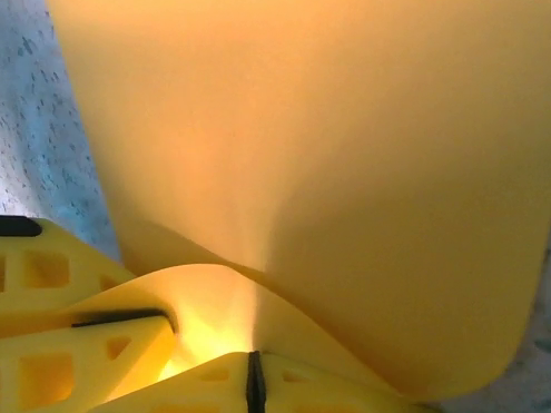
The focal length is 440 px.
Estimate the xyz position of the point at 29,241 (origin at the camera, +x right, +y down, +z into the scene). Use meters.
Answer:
(-0.058, 0.008, 0.099)

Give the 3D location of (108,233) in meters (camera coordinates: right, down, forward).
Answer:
(-0.047, 0.008, 0.121)

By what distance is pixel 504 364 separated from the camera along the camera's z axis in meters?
0.056

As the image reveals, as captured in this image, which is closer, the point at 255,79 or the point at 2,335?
the point at 255,79

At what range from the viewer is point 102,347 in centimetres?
8.8

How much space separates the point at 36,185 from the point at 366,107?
0.428 ft

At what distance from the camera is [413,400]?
0.225ft

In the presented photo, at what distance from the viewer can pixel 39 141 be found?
130mm

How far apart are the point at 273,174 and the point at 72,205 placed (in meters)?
0.086

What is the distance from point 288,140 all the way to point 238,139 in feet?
0.035

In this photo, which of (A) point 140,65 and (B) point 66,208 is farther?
(B) point 66,208

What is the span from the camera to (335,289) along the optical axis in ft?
0.232

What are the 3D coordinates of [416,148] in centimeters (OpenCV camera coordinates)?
(1.7, -0.7, 5.4)

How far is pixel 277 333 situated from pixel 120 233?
5.5cm

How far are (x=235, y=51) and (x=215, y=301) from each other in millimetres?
51

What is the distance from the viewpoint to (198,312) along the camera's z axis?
0.097 m

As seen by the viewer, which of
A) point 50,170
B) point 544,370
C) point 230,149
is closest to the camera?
point 544,370

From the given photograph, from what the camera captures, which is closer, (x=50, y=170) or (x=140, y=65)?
(x=140, y=65)

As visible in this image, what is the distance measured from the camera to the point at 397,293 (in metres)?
0.063

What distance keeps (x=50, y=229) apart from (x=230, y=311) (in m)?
0.050

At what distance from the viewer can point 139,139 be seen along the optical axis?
92mm

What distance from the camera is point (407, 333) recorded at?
0.064 metres

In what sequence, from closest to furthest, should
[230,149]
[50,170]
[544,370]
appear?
1. [544,370]
2. [230,149]
3. [50,170]
